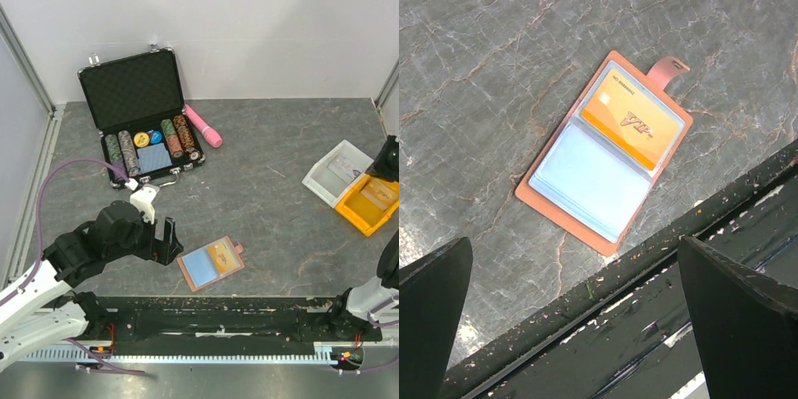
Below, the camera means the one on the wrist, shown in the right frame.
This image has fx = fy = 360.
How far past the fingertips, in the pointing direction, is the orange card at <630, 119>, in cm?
About 18.3 cm, forward only.
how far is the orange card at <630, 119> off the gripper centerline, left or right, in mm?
From here, 49 mm right.
